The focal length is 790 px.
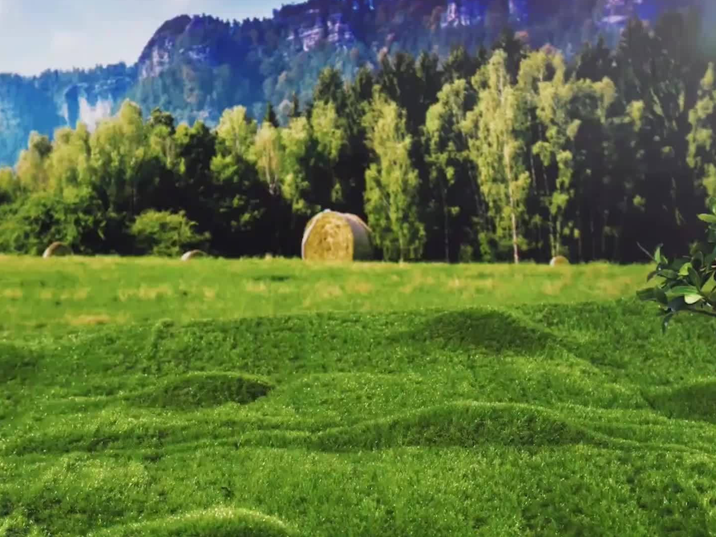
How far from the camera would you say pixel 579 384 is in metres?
7.99

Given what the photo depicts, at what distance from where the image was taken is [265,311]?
10.2m

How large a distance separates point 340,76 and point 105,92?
465 cm

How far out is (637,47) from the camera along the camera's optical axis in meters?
15.6

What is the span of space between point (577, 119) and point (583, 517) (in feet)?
35.0

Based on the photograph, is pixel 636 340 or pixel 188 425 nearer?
pixel 188 425

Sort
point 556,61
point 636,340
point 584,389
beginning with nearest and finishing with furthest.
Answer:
1. point 584,389
2. point 636,340
3. point 556,61

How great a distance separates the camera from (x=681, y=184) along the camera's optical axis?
14.7 meters

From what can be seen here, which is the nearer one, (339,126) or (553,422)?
(553,422)

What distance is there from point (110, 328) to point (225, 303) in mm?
1646

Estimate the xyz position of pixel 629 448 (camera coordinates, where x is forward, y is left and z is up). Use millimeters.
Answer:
(6381, -2180, -1443)

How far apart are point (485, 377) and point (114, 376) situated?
3.91 metres

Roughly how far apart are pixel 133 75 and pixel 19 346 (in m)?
7.12

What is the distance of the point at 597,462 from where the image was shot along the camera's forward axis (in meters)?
6.05

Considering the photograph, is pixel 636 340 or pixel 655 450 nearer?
pixel 655 450

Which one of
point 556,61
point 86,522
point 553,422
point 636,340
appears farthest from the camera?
point 556,61

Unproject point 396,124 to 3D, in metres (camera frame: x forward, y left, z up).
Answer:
(15.76, -0.76, 2.87)

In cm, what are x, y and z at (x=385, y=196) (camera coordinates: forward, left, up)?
(1533, -53, 140)

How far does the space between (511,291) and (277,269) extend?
11.7 feet

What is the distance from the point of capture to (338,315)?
31.9 feet

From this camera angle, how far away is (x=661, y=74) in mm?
15447

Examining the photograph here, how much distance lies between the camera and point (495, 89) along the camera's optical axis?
15.2 metres

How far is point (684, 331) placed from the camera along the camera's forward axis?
31.3ft
